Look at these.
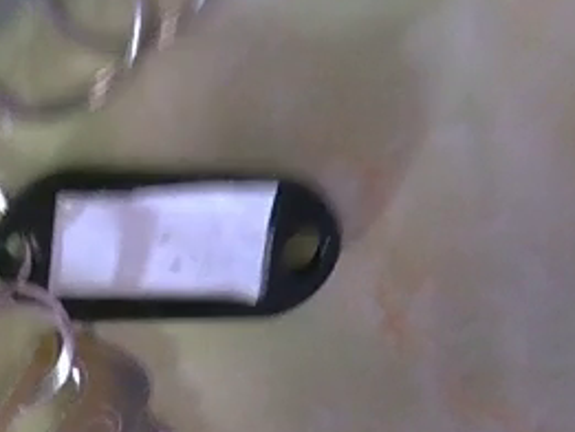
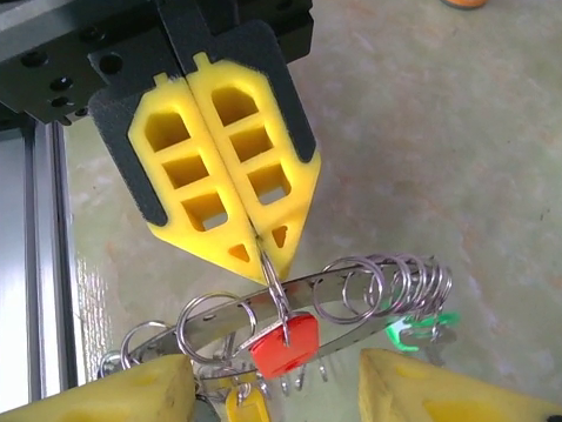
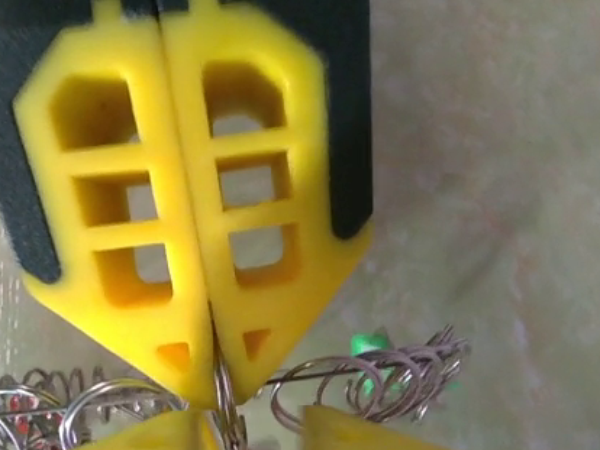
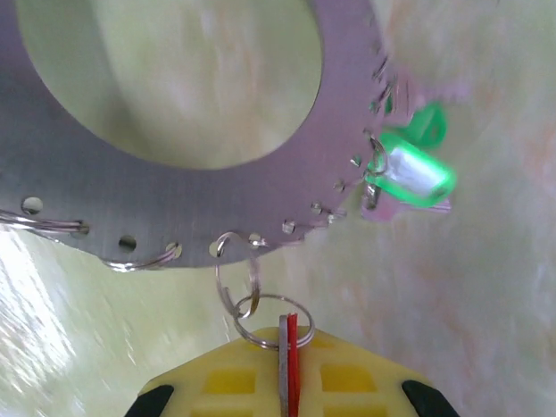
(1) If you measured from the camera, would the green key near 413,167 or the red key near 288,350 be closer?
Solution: The red key
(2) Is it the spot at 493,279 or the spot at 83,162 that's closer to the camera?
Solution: The spot at 83,162
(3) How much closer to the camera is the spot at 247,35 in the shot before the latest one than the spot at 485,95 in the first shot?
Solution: 67 mm
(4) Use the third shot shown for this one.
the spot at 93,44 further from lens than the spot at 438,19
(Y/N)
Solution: N
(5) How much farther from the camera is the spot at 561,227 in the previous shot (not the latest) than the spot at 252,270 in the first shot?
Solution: 201 mm
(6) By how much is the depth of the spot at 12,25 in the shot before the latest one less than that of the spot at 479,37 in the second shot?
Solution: 359 mm
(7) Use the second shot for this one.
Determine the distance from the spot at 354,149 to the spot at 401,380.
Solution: 294 mm
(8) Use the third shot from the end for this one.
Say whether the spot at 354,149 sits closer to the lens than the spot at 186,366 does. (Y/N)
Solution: N
